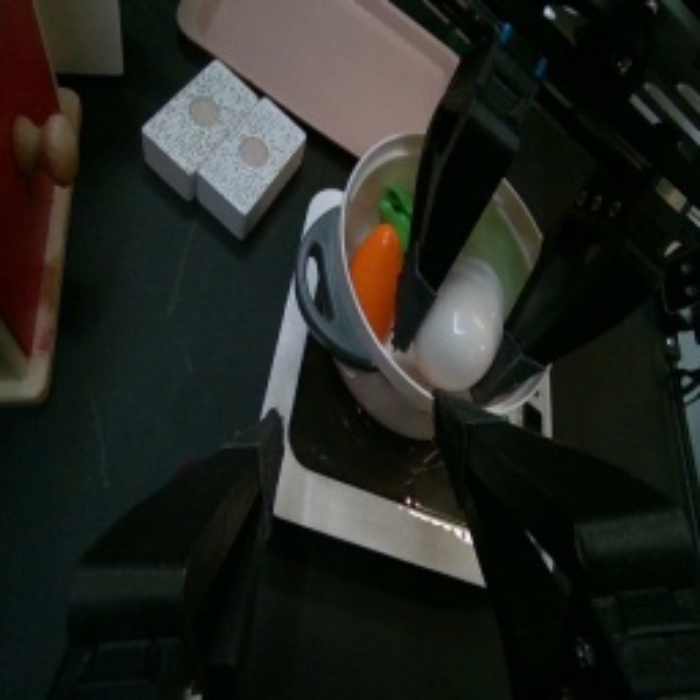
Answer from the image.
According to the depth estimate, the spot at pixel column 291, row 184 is 281 mm from the camera.
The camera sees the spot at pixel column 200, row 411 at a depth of 221 mm.
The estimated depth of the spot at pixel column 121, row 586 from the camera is 69 mm.
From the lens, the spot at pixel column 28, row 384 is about 192 mm away.
